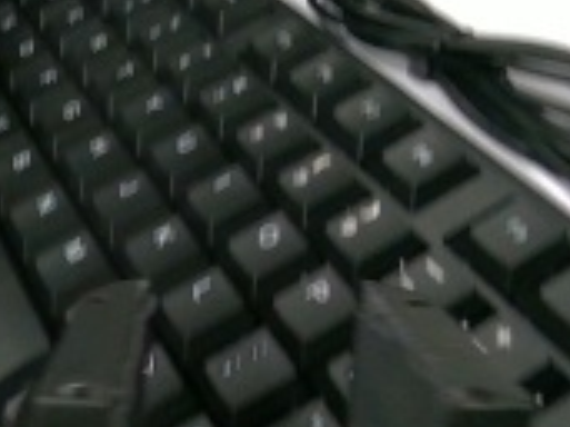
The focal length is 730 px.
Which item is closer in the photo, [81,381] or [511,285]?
[81,381]

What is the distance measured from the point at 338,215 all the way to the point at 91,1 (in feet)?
0.407

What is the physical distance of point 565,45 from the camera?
22.6 centimetres

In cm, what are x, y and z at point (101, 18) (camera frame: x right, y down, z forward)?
(-5.9, -6.2, 23.0)

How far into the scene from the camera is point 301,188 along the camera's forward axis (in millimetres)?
167

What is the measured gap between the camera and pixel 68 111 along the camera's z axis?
0.197 meters

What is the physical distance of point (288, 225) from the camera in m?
0.161

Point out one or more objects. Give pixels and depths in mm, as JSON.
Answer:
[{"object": "keys", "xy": [255, 245], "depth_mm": 158}]

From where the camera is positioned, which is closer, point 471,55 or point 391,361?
point 391,361

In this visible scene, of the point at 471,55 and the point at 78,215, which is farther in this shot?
the point at 471,55

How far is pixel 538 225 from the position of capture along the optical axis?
15.3 centimetres

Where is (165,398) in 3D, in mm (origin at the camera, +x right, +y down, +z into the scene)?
(-23, 36, 135)

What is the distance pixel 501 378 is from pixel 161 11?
0.577 ft

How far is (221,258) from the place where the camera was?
0.161 meters

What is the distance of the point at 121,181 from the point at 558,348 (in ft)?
0.335

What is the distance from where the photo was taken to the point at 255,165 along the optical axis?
17.6 centimetres

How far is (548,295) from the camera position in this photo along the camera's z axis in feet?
0.466

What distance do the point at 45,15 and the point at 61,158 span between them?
69 mm
